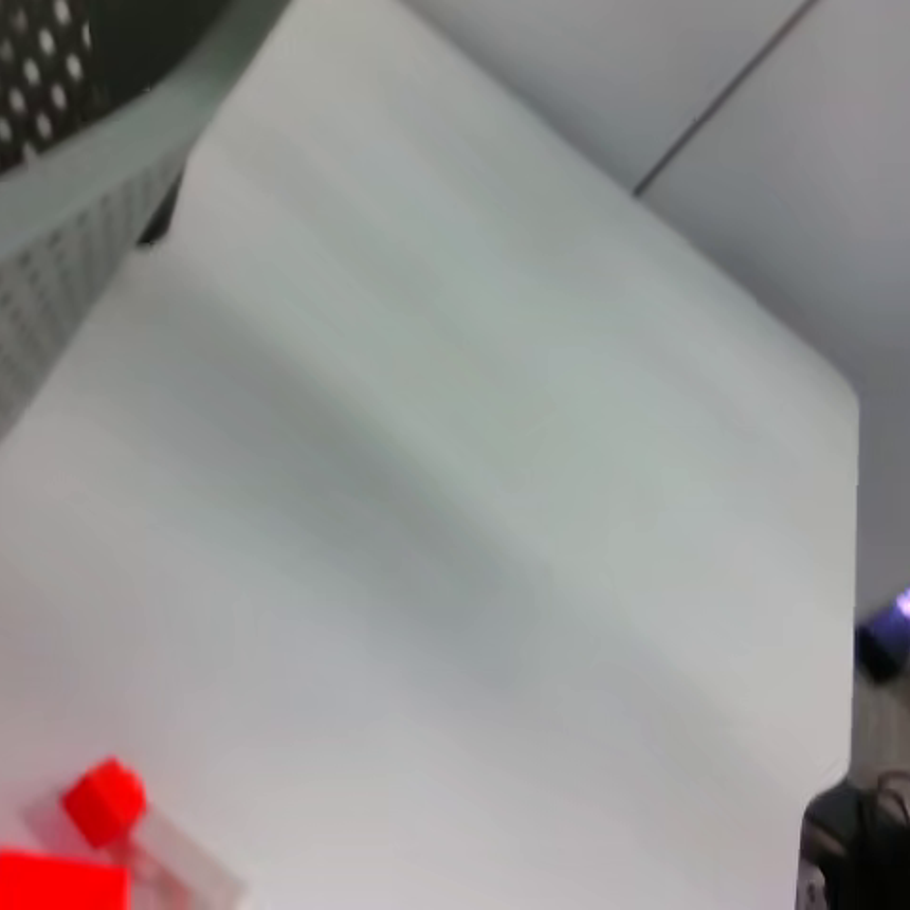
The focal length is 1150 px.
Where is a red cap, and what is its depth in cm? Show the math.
Position in the image: (105, 799)
Edge pixels: (78, 831), (139, 780)
Size in pixels = √((139 − 78)² + (831 − 780)²) = 80 px
True size ≈ 1.9 cm
Distance from the camera = focal length × true size ÷ size in pixels = 1150 × 1.9 ÷ 80 = 27.3 cm
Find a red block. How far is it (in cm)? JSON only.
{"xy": [44, 882], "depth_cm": 25.7}
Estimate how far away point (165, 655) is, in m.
0.33
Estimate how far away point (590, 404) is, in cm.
56.4
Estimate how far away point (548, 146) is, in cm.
75.2
